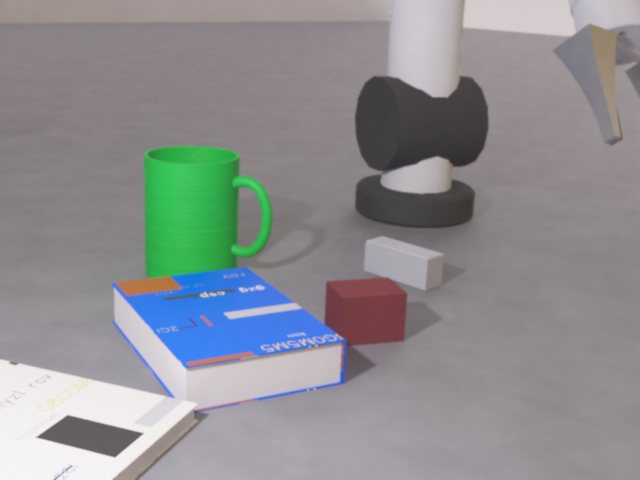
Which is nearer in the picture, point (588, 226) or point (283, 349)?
point (283, 349)

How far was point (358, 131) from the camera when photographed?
3.560 feet

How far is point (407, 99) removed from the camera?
1.00m

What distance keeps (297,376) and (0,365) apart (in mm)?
200

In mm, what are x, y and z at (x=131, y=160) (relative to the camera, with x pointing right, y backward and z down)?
(-278, -1324, -117)

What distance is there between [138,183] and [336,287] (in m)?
0.56

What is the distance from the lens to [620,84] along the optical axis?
2.71 metres

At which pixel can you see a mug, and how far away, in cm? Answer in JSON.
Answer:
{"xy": [196, 211], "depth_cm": 78.9}

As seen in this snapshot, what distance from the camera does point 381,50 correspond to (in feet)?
11.76

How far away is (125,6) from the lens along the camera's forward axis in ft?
15.18

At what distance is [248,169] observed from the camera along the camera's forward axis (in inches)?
51.16

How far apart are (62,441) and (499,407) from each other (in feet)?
0.93

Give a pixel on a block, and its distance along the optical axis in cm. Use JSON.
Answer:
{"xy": [366, 310], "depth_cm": 68.8}

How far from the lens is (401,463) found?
0.53 meters

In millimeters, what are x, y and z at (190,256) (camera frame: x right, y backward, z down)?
(-116, -800, 15)

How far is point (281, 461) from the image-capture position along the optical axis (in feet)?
1.72

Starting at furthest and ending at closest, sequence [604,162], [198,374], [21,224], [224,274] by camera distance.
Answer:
[604,162], [21,224], [224,274], [198,374]

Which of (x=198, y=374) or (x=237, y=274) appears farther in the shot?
(x=237, y=274)

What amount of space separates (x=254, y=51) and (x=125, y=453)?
2885 mm
